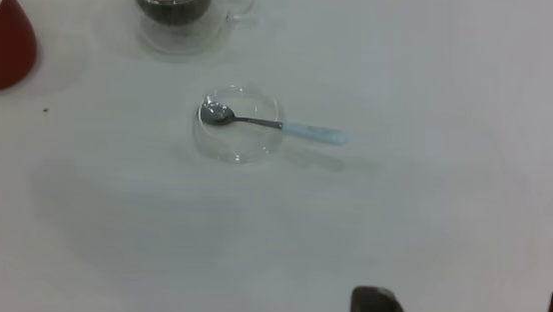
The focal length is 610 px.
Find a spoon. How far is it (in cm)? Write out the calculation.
Pixel: (215, 113)
Edges: (199, 110), (342, 143)
Size in the image = sqrt((342 - 199)**2 + (143 - 110)**2) = 147 px
True size ~ 13.7 cm
Depth = focal length * true size / size in the image = 610 * 13.7 / 147 = 56.9 cm
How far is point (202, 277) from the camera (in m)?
0.491
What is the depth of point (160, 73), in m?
0.605
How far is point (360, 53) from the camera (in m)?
0.609
